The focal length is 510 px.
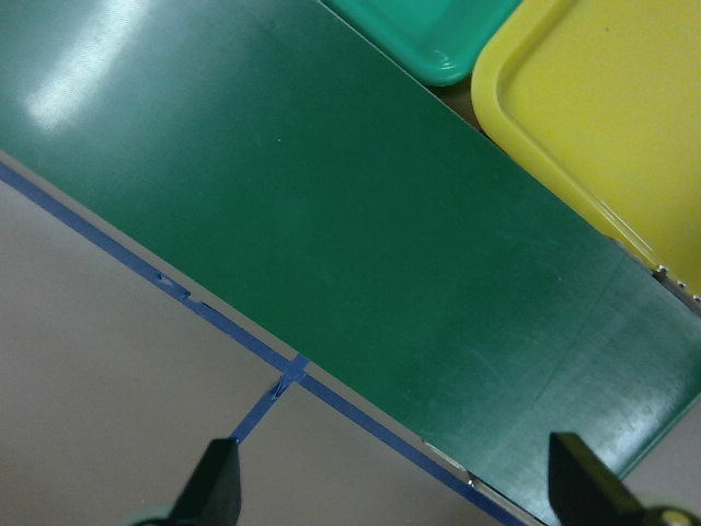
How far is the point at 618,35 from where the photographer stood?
30.7cm

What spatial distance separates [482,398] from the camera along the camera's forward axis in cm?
28.5

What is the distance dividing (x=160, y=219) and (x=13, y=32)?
108 millimetres

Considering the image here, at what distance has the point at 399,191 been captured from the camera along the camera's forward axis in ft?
0.845

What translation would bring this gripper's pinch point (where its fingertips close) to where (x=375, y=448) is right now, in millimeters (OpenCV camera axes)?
(4, 77, 209)

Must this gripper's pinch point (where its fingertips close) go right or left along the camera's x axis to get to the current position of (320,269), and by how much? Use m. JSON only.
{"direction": "left", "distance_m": 0.029}

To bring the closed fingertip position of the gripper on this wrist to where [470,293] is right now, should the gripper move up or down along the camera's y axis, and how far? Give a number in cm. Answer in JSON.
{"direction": "up", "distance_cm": 4.2}

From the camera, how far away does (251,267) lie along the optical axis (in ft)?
0.867

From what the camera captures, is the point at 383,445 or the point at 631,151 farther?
the point at 383,445

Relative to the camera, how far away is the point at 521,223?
0.263 metres

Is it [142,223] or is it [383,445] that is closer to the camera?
[142,223]

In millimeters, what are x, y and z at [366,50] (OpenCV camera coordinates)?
(6, -101, 242)

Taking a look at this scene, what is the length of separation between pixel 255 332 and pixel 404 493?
166mm

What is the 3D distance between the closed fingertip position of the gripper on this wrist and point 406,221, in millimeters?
129

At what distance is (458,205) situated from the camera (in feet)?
0.853

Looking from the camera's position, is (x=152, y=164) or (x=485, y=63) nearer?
(x=152, y=164)

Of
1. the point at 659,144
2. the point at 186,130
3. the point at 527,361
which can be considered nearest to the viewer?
the point at 186,130

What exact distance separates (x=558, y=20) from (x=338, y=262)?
18.9 centimetres

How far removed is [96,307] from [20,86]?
0.495ft

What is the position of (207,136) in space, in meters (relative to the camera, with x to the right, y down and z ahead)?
(-0.071, -0.062, 0.249)

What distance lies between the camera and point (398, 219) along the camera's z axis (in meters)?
0.261

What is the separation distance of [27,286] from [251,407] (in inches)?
6.64

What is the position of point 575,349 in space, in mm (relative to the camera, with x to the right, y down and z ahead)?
(122, 47, 280)

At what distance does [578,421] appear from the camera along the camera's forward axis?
0.290 m

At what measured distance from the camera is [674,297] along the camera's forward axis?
274 mm

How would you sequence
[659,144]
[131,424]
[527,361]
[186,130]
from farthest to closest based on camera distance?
[131,424]
[659,144]
[527,361]
[186,130]

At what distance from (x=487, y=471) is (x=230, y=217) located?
205 mm
